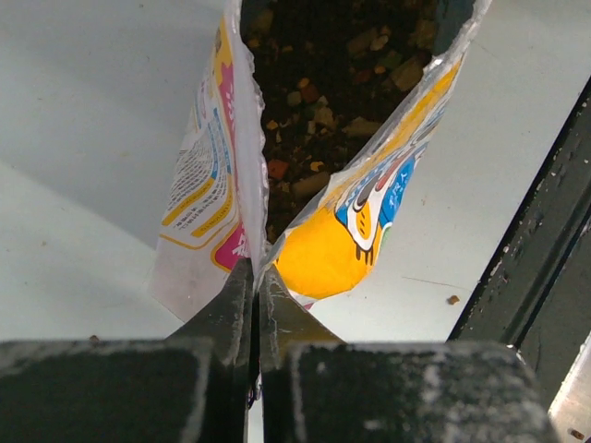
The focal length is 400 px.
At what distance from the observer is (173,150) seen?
0.402 m

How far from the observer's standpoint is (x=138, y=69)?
403 millimetres

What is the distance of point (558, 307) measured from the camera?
1.413 ft

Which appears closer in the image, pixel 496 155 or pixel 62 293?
pixel 62 293

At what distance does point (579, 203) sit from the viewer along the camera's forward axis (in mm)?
441

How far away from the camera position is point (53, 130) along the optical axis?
39.0 centimetres

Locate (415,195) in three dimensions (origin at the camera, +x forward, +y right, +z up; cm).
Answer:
(42.7, 12.4, 2.8)

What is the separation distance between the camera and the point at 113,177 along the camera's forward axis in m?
0.395

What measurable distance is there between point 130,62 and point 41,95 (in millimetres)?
99

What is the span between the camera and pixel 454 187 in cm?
43.1

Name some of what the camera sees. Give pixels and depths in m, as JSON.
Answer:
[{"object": "bag", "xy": [321, 250], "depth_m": 0.191}]

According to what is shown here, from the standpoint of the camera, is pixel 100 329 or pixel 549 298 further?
pixel 549 298

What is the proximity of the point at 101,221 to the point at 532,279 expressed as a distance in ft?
1.481

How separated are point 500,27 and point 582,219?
22.4cm

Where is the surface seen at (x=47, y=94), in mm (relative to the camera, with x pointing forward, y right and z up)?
(391, -259, 133)

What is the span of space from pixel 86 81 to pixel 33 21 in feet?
0.283

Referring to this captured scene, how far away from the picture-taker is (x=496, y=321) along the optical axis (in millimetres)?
426
